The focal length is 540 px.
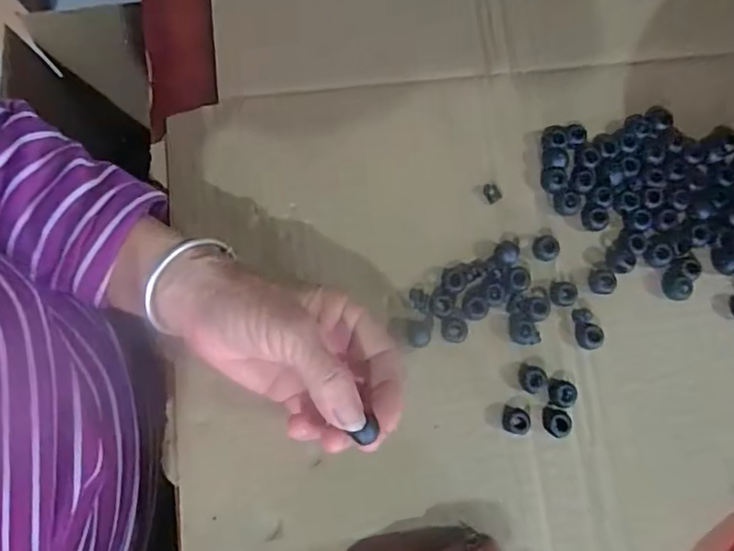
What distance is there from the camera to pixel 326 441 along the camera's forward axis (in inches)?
10.35

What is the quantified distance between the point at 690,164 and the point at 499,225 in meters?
0.124

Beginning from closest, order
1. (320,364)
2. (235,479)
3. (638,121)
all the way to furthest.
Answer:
1. (320,364)
2. (235,479)
3. (638,121)

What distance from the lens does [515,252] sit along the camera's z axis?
327mm

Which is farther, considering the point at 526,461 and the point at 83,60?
the point at 83,60

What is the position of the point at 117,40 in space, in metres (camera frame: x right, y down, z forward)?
(-0.298, -0.281, 0.643)

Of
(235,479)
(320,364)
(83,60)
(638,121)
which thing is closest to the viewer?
(320,364)

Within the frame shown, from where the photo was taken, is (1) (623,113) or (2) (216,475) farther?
(1) (623,113)

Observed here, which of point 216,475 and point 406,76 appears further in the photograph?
point 406,76

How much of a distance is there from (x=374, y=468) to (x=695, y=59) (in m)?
0.339

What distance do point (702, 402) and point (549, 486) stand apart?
105 millimetres

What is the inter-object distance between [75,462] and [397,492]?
0.173 metres

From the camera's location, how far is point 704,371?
32.4cm

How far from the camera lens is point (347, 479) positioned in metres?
0.308

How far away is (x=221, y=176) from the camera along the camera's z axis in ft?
1.145

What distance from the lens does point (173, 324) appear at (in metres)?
0.283

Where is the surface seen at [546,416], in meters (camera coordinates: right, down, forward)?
(0.105, 0.083, 0.315)

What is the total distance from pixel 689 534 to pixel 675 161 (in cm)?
22.0

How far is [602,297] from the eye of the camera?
329mm

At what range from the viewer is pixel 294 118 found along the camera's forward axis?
35.7 centimetres

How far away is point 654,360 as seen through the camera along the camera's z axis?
32.4cm

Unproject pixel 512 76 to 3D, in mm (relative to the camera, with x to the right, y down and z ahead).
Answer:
(98, -134, 362)

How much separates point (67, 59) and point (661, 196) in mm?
685
